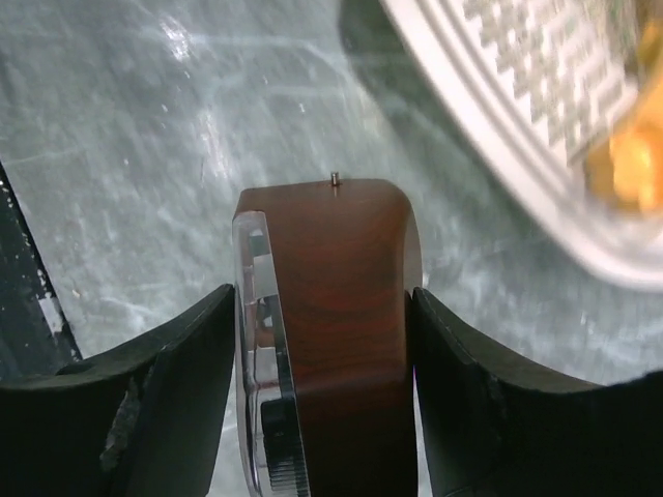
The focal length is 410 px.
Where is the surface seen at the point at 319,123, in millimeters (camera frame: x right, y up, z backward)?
(-13, 80, -265)

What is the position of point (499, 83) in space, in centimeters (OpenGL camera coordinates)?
(6.9, 7.1, -17.5)

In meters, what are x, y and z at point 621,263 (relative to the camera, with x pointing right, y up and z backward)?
(0.139, -0.008, -0.199)

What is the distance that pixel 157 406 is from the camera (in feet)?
0.269

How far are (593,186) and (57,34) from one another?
31.8 centimetres

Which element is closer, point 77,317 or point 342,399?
point 342,399

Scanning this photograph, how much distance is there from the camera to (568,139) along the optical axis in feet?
0.590

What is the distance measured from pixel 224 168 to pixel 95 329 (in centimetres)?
15.1

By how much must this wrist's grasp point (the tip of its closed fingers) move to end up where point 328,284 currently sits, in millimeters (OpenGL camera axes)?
(2, 7, 21)

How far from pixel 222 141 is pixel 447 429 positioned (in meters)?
0.228

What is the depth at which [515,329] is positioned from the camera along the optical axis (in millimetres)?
293

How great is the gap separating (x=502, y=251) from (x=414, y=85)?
5.00 inches

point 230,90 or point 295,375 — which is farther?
point 230,90

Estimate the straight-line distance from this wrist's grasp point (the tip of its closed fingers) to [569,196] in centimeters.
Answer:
12.5

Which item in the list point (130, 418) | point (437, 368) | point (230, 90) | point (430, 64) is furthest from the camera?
point (230, 90)

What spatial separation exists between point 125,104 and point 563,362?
35.5cm

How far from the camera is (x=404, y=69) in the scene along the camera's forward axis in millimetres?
260

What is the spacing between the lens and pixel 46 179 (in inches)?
10.65

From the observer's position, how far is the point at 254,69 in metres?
0.259

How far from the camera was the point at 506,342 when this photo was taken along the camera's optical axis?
29.5cm

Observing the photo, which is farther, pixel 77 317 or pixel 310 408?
pixel 77 317

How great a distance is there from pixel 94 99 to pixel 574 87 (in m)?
0.277

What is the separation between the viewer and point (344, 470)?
11.1 centimetres

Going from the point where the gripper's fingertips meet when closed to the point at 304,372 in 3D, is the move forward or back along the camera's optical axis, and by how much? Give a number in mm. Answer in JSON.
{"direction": "back", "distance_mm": 37}

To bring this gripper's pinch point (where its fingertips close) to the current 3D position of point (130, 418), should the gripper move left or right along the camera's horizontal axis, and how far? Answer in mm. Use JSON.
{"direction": "left", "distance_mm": 32}

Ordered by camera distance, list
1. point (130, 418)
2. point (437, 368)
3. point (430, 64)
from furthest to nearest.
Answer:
1. point (430, 64)
2. point (437, 368)
3. point (130, 418)

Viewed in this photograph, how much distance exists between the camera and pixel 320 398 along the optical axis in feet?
0.360
